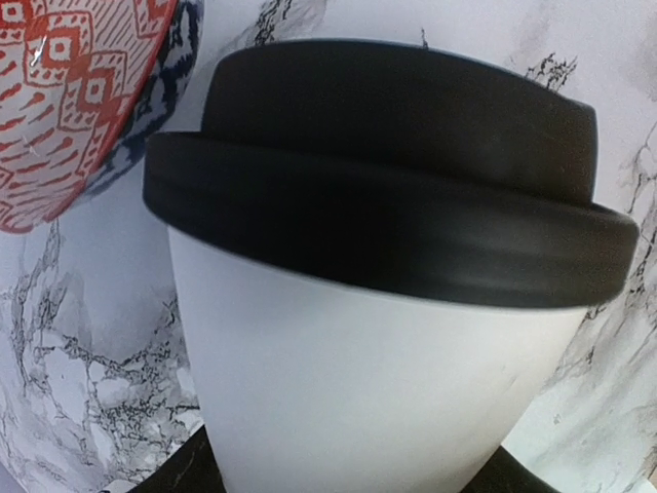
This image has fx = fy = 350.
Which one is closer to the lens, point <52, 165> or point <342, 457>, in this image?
That's point <342, 457>.
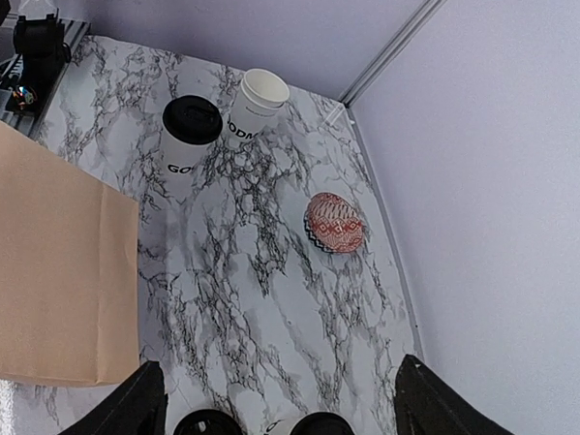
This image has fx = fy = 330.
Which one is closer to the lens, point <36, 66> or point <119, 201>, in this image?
That's point <119, 201>.
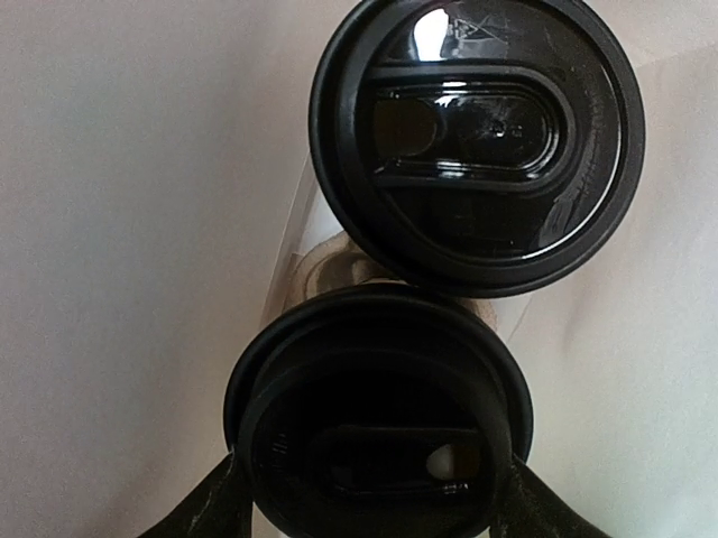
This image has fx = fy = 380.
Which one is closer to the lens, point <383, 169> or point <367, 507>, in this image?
That's point <367, 507>.
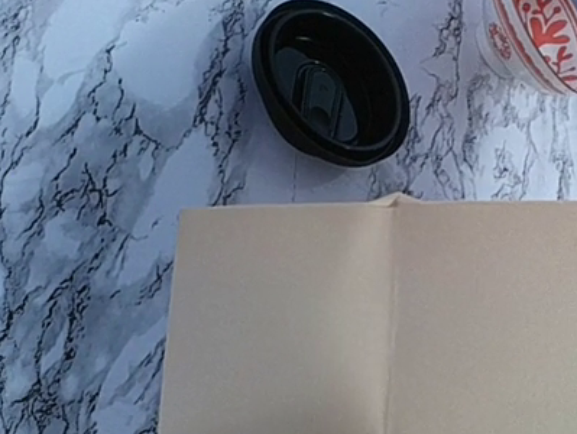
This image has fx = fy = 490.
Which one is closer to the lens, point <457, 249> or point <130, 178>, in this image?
That's point <457, 249>.
